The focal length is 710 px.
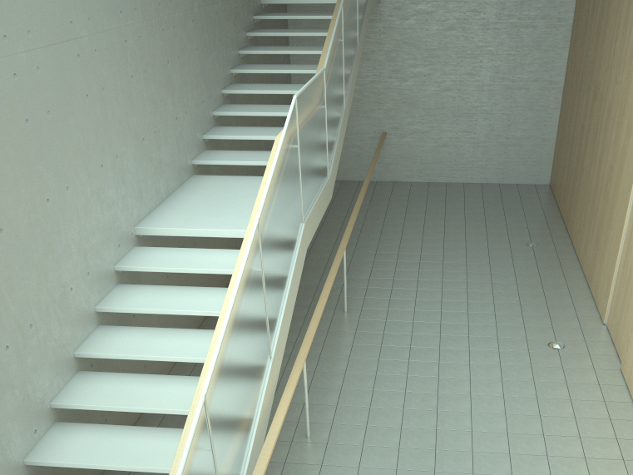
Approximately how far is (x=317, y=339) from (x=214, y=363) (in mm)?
4200

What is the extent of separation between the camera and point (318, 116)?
7309 millimetres

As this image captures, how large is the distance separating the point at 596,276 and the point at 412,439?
3959 millimetres

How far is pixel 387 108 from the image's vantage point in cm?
1373

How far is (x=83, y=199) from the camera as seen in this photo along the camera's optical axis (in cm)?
590

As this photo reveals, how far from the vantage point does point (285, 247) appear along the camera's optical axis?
19.1 ft

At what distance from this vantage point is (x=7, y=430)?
181 inches

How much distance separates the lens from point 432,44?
1329cm

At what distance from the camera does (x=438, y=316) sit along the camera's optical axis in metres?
8.51

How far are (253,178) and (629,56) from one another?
4.33 meters

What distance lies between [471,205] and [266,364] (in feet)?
26.7

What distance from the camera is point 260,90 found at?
9564 mm

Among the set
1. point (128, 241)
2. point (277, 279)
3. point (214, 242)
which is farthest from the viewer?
point (214, 242)

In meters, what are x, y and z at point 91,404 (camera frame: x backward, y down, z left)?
(-5.09, 1.17, 1.63)

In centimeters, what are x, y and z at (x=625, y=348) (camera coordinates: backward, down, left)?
(-707, 107, -315)

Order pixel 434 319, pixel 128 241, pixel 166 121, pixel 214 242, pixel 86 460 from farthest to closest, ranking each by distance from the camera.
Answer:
1. pixel 214 242
2. pixel 434 319
3. pixel 166 121
4. pixel 128 241
5. pixel 86 460

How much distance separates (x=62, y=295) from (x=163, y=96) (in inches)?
112

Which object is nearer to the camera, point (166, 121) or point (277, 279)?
point (277, 279)

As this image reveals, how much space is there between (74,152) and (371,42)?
8.51m

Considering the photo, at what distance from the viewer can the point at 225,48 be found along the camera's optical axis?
9.87m

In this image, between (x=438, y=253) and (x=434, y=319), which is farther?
(x=438, y=253)

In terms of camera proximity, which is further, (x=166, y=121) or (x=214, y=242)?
(x=214, y=242)

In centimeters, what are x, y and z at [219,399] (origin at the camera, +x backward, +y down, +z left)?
(-399, 90, 56)
